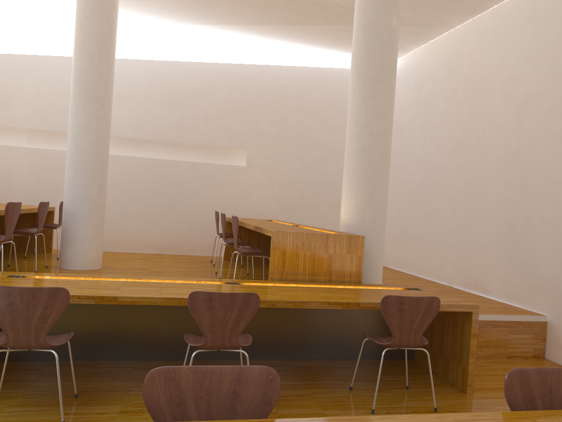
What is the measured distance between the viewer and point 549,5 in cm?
453

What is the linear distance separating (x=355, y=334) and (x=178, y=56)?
5154mm

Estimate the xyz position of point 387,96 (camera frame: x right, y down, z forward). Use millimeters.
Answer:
(965, -1030, 4400)

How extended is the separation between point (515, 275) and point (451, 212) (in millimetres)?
1298

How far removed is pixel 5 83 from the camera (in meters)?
6.61

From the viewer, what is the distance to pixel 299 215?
24.8ft

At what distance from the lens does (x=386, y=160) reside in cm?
443

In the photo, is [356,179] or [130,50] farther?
[130,50]

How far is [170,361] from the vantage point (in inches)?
139

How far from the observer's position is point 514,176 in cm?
484

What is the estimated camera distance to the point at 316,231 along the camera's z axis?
415 centimetres

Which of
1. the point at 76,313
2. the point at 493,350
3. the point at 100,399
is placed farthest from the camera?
the point at 493,350

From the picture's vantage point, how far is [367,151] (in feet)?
14.4

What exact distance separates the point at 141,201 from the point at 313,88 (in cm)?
313

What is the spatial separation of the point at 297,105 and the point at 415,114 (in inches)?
70.2

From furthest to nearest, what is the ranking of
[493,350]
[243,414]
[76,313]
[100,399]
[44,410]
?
[493,350]
[76,313]
[100,399]
[44,410]
[243,414]

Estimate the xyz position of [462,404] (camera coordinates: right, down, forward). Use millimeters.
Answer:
(1155, 1225, 3091)

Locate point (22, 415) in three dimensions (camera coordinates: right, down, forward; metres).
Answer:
(-1.34, 1.06, 2.53)

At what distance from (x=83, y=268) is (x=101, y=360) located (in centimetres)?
190

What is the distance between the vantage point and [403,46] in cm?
694

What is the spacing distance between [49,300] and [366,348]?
2437 millimetres

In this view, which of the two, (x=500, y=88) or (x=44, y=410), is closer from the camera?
(x=44, y=410)

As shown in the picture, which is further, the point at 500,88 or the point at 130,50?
the point at 130,50
